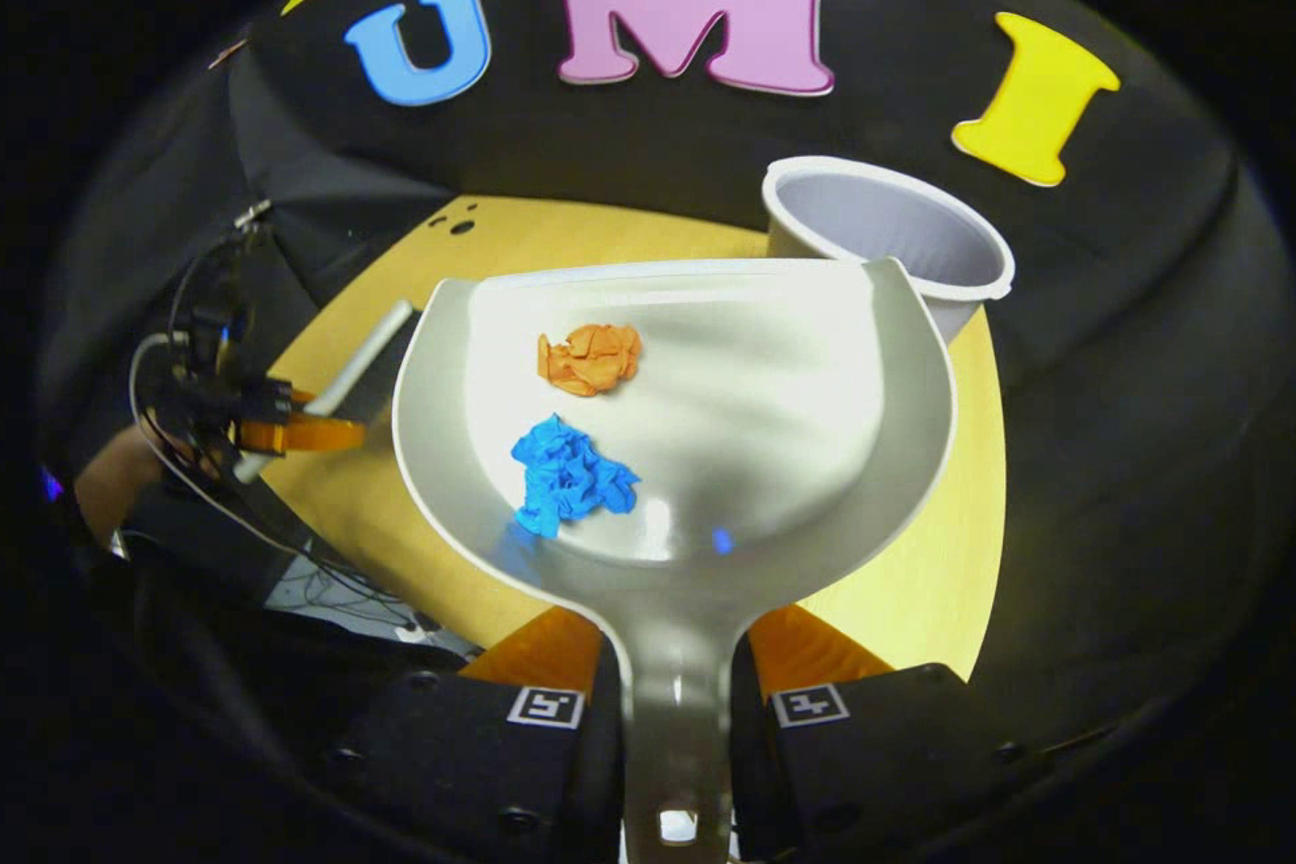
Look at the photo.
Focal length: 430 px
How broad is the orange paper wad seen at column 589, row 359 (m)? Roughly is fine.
0.04 m
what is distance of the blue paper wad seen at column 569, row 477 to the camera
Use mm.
157 mm
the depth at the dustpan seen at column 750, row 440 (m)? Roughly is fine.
0.16 m
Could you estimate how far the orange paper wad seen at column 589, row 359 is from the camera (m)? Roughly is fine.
0.17 m
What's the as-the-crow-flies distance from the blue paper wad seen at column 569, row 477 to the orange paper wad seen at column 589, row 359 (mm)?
55 mm
